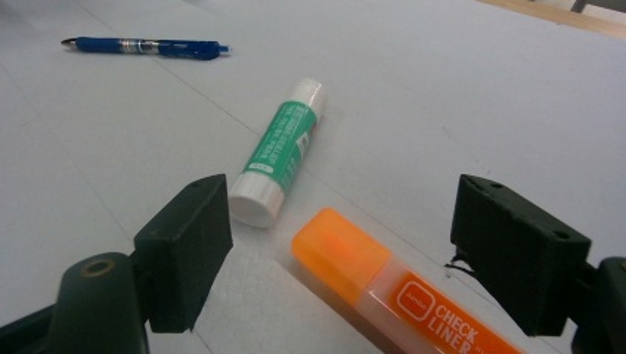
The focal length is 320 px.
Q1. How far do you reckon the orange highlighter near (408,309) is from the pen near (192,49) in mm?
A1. 250 millimetres.

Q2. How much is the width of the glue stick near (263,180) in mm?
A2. 23 millimetres.

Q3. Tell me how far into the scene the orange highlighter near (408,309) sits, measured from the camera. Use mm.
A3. 117 millimetres.

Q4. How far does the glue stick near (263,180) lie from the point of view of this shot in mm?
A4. 149 millimetres.

